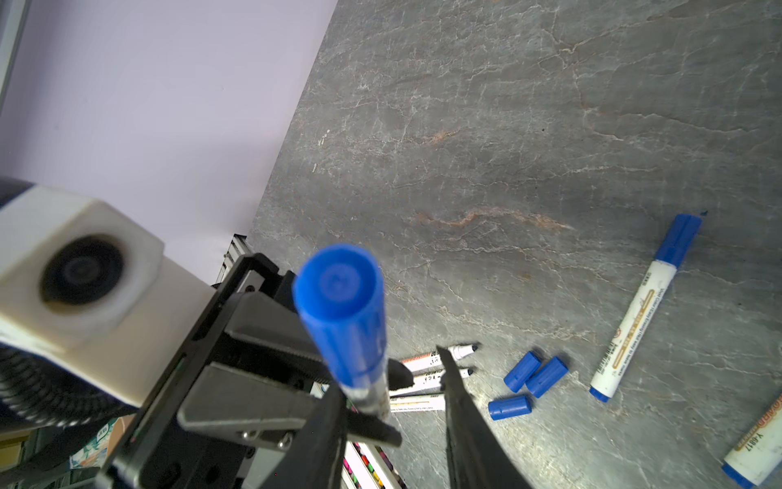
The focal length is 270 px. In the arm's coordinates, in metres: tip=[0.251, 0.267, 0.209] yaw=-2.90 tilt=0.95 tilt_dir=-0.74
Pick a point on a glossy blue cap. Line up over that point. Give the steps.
Glossy blue cap: pixel (506, 408)
Spot straight below the gripper: (530, 346)
Error right in the picture ≈ -0.022 m
Error up in the picture ≈ -0.047 m
Picture right, in the arm's axes = (cos(yaw), sin(yaw)) = (cos(-2.90), sin(-2.90)) = (-0.971, -0.239)
Picture up, in the arm's axes = (-sin(yaw), cos(yaw)) = (0.239, -0.971)
Move = error right × picture right + error up × picture up = -0.022 × (-0.971, -0.239) + (-0.047) × (0.239, -0.971) = (0.010, 0.051) m
Goal = tip + move = (0.251, 0.267) + (0.010, 0.051) = (0.261, 0.318) m
Distance to move = √(0.010² + 0.051²) = 0.052 m
Lined up to begin with (within 0.02 m)? 0.052 ≥ 0.02, so no
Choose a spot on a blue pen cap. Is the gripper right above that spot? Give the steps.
Blue pen cap: pixel (552, 372)
Spot straight below the gripper: (530, 346)
Error right in the picture ≈ 0.018 m
Error up in the picture ≈ -0.017 m
Picture right, in the arm's axes = (cos(yaw), sin(yaw)) = (cos(-2.90), sin(-2.90)) = (-0.971, -0.239)
Picture up, in the arm's axes = (-sin(yaw), cos(yaw)) = (0.239, -0.971)
Move = error right × picture right + error up × picture up = 0.018 × (-0.971, -0.239) + (-0.017) × (0.239, -0.971) = (-0.022, 0.012) m
Goal = tip + move = (0.251, 0.267) + (-0.022, 0.012) = (0.229, 0.279) m
Distance to move = √((-0.022)² + 0.012²) = 0.025 m
Lined up (within 0.02 m)? 0.025 ≥ 0.02, so no
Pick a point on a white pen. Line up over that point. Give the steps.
White pen: pixel (427, 360)
Spot straight below the gripper: (530, 346)
Error right in the picture ≈ -0.102 m
Error up in the picture ≈ -0.018 m
Picture right, in the arm's axes = (cos(yaw), sin(yaw)) = (cos(-2.90), sin(-2.90)) = (-0.971, -0.239)
Picture up, in the arm's axes = (-sin(yaw), cos(yaw)) = (0.239, -0.971)
Move = error right × picture right + error up × picture up = -0.102 × (-0.971, -0.239) + (-0.018) × (0.239, -0.971) = (0.095, 0.042) m
Goal = tip + move = (0.251, 0.267) + (0.095, 0.042) = (0.346, 0.309) m
Distance to move = √(0.095² + 0.042²) = 0.104 m
Lined up to begin with (within 0.02 m)? 0.104 ≥ 0.02, so no
